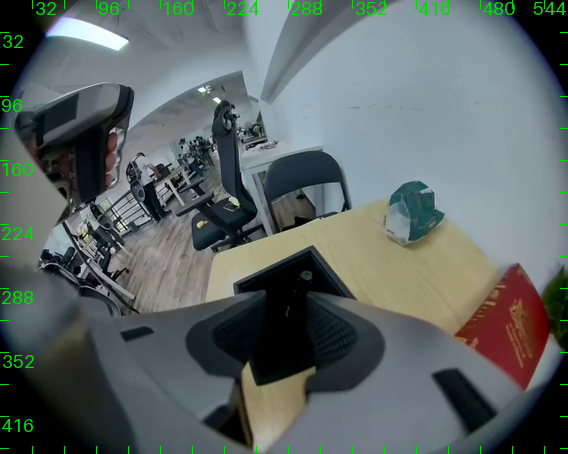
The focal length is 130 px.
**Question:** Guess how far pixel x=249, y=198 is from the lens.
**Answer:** About 1.03 metres

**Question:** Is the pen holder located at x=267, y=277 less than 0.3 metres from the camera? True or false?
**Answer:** True

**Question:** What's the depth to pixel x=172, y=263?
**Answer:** About 1.46 metres

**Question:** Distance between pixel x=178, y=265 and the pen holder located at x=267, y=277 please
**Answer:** About 1.93 metres

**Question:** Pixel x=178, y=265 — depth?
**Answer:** About 1.42 metres

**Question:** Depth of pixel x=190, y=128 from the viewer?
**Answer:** About 3.61 metres

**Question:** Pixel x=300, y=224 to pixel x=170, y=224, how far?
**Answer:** About 2.92 metres

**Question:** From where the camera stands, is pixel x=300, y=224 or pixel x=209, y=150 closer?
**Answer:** Pixel x=300, y=224

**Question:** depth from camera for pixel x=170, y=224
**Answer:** About 2.31 metres

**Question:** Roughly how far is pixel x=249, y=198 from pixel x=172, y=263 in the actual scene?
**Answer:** About 1.51 metres

